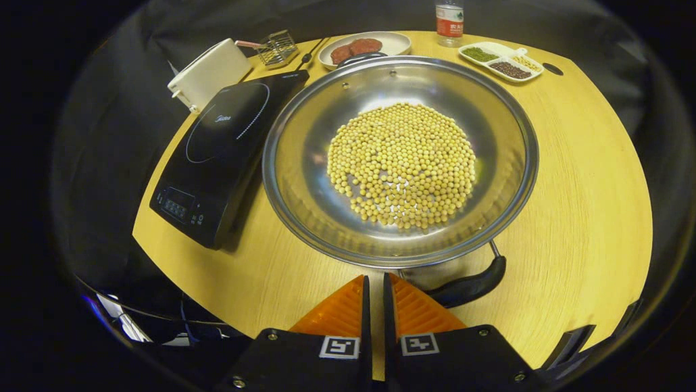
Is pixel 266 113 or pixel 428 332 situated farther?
pixel 266 113

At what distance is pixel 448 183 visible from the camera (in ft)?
0.665

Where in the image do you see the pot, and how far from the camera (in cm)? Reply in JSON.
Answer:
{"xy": [400, 157], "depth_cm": 23.0}

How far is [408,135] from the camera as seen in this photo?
238 mm

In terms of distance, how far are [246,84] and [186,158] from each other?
0.209 meters

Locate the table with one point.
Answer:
(584, 197)

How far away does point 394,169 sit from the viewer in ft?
0.743

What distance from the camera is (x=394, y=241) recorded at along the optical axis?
192 millimetres

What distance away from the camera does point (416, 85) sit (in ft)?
0.772

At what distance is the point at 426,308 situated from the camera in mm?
95

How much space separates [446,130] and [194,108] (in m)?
0.561

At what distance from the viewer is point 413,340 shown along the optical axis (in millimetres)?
65

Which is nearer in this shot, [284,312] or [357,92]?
[284,312]

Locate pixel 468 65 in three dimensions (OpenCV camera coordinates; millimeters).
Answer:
(233, -294, 305)

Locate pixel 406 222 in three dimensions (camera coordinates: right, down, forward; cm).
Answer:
(5.6, 2.9, 20.1)

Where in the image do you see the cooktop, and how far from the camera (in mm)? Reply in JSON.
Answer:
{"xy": [222, 143], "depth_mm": 290}

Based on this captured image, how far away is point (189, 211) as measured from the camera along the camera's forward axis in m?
0.247

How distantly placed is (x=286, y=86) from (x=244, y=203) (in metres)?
0.226

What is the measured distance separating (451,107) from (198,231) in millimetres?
368

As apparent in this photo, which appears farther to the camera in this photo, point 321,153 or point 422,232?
point 321,153
